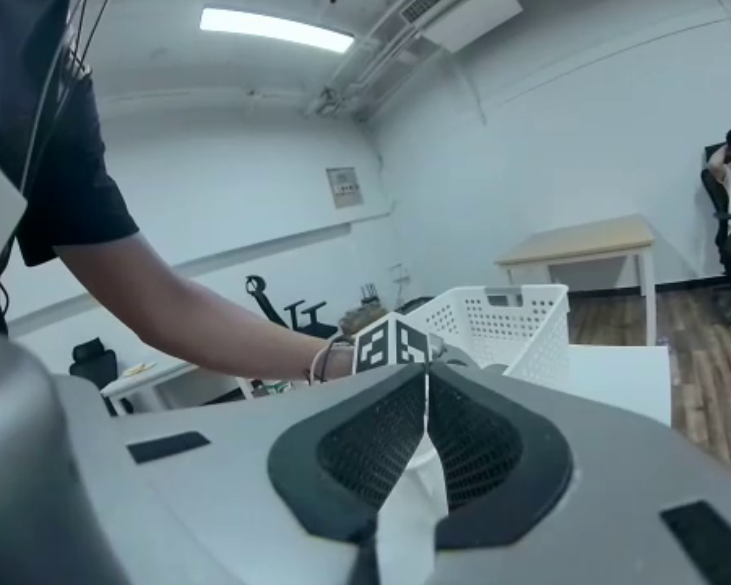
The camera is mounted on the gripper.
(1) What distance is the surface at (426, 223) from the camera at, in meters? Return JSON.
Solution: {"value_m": 3.109}
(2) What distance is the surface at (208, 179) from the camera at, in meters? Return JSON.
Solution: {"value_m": 2.383}
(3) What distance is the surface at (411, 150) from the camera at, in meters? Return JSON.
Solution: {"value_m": 2.825}
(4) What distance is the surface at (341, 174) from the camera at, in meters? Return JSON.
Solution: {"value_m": 3.146}
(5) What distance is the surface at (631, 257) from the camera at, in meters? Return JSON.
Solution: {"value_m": 1.327}
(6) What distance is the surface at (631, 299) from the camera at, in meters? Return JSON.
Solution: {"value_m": 1.379}
